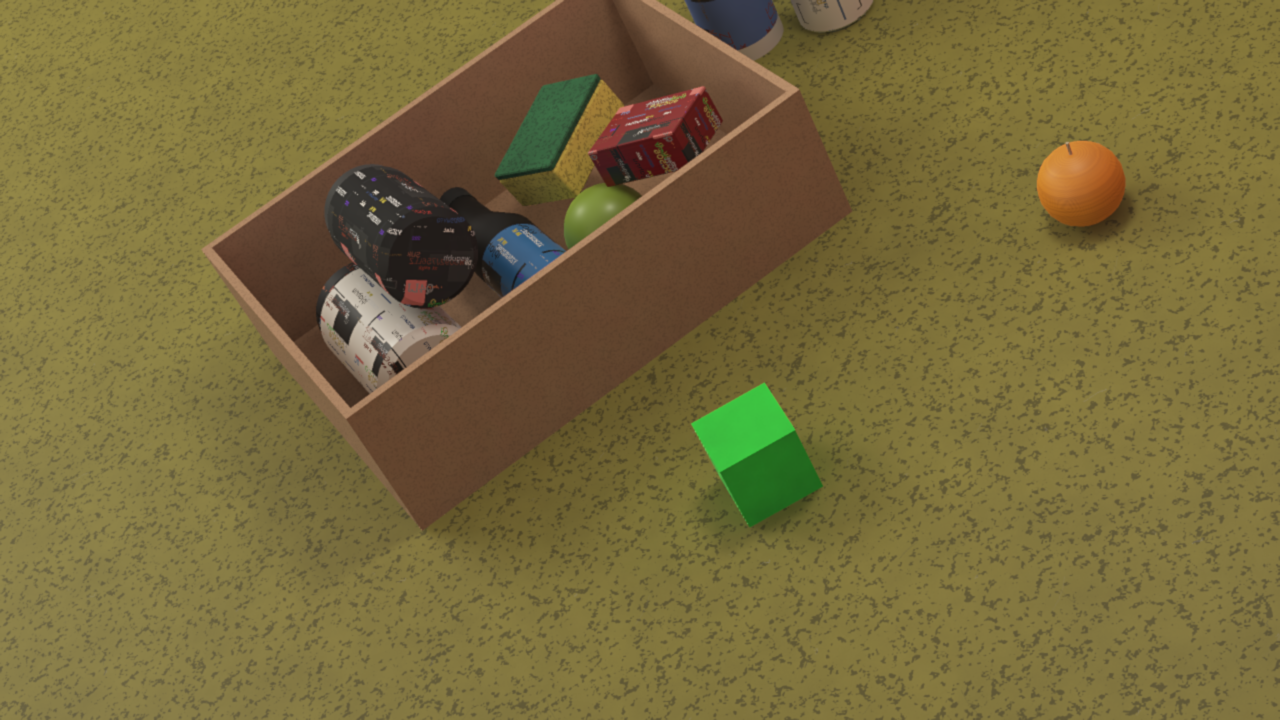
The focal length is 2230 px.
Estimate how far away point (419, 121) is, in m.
1.798
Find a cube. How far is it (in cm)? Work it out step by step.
Position in the image: (757, 454)
Edges: (729, 402), (787, 506)
Apparent span = √((787 − 729)² + (506 − 402)²) = 119 px
Actual span ≈ 7.9 cm
Distance from the camera = focal length × actual span ÷ apparent span = 2230 × 7.9 ÷ 119 = 148.0 cm
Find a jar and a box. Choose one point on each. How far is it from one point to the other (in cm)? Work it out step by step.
Jar: pixel (401, 235), depth ≈ 159.4 cm
Box: pixel (655, 136), depth ≈ 164.1 cm
Gap in the image plane ≈ 19.7 cm
Depth gap = 164.1 − 159.4 = 4.7 cm
Distance = √(gap in the image plane² + depth gap²) = √(19.7² + 4.7²) = 20.3 cm
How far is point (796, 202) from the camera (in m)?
1.643
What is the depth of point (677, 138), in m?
1.635
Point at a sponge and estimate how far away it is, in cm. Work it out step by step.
Position in the image: (557, 140)
Edges: (525, 205), (596, 74)
Apparent span = √((596 − 525)² + (205 − 74)²) = 149 px
Actual span ≈ 11.6 cm
Distance from the camera = focal length × actual span ÷ apparent span = 2230 × 11.6 ÷ 149 = 173.6 cm
